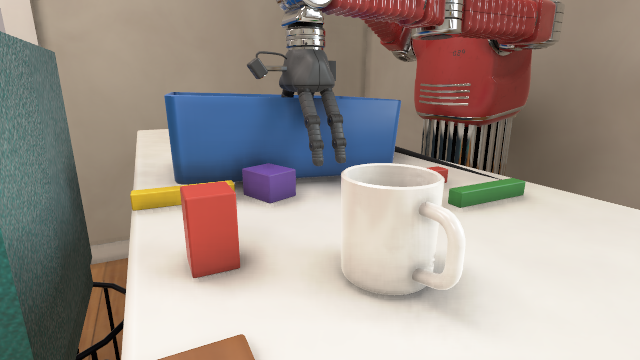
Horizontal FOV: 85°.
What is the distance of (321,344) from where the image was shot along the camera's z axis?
21.6 cm

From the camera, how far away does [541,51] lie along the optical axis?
126.1 cm

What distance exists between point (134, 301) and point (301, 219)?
0.20m

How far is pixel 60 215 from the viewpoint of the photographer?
0.52 metres

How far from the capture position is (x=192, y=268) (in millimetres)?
285

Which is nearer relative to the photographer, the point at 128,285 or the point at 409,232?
the point at 409,232

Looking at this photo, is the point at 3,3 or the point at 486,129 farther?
the point at 3,3

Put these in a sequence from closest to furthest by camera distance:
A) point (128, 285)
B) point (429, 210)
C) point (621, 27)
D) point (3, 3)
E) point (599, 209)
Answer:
point (429, 210)
point (128, 285)
point (599, 209)
point (621, 27)
point (3, 3)

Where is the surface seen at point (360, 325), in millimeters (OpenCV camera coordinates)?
(27, 97, 233)

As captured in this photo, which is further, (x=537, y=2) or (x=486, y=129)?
(x=486, y=129)

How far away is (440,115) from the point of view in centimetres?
111.6

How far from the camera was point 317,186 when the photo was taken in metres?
0.55

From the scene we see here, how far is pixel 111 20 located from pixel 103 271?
1.20m

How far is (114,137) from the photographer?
172.0 cm

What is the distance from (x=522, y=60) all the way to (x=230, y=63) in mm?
1406

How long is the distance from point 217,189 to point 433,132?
1.01 meters

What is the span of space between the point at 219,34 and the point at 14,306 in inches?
68.48

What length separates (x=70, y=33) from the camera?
61.05 inches

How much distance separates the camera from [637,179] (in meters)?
1.05

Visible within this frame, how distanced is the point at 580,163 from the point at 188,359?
4.561ft

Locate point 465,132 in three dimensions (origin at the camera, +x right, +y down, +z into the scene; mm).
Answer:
(452, -148, 1085)

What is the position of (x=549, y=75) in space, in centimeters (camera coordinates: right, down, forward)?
(81.8, -37.3, 124.6)

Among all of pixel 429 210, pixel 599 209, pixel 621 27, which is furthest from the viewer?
pixel 621 27
